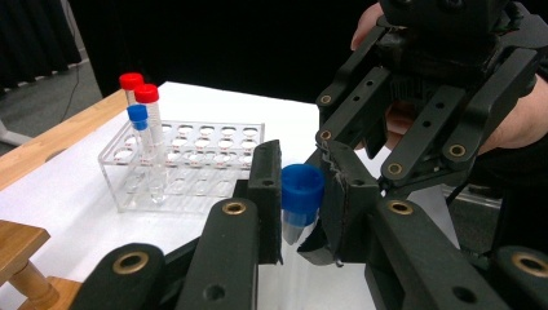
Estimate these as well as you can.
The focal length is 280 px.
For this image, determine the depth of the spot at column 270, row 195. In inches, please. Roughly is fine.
3 inches
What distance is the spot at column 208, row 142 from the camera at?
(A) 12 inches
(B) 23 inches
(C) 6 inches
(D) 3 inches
A
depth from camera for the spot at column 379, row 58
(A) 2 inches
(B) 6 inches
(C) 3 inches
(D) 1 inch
B
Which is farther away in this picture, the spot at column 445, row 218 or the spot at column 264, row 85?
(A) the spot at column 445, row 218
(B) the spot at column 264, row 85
B
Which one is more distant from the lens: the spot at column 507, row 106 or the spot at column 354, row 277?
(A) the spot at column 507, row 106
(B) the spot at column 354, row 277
B
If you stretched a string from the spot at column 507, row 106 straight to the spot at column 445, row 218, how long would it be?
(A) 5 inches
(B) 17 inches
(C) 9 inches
C
